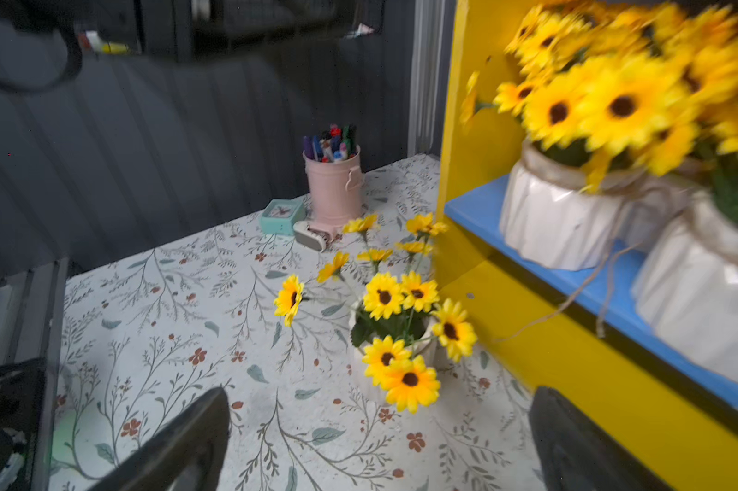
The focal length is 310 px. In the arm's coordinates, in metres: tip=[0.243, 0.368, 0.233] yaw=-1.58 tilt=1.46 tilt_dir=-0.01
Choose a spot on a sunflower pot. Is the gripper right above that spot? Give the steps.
Sunflower pot: pixel (557, 222)
Where the gripper would land: below the image
Gap right in the image ≈ 0.136 m
Gap up in the image ≈ 0.159 m
Image right, in the arm's axes = (cos(yaw), sin(yaw)) = (cos(-1.58), sin(-1.58)) = (-0.009, -1.000)
Image up, in the arm's axes = (-sin(yaw), cos(yaw)) = (1.000, -0.009)
Move = gap right * image right + gap up * image up = 0.136 * (-0.009, -1.000) + 0.159 * (1.000, -0.009) = (0.158, -0.137) m
New position = tip + move = (0.243, 0.368) + (0.158, -0.137) = (0.401, 0.231) m
Distance to move = sqrt(0.158^2 + (-0.137)^2) = 0.209 m
Lined up (within 0.02 m)? 0.209 >= 0.02, so no
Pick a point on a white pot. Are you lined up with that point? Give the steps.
White pot: pixel (425, 349)
Where the gripper would land: below the image
Gap right in the image ≈ 0.030 m
Gap up in the image ≈ 0.103 m
Image right, in the arm's axes = (cos(yaw), sin(yaw)) = (cos(-1.58), sin(-1.58)) = (-0.009, -1.000)
Image up, in the arm's axes = (-sin(yaw), cos(yaw)) = (1.000, -0.009)
Move = gap right * image right + gap up * image up = 0.030 * (-0.009, -1.000) + 0.103 * (1.000, -0.009) = (0.103, -0.031) m
New position = tip + move = (0.243, 0.368) + (0.103, -0.031) = (0.346, 0.337) m
Distance to move = sqrt(0.103^2 + (-0.031)^2) = 0.108 m
Lined up (within 0.02 m)? 0.108 >= 0.02, so no
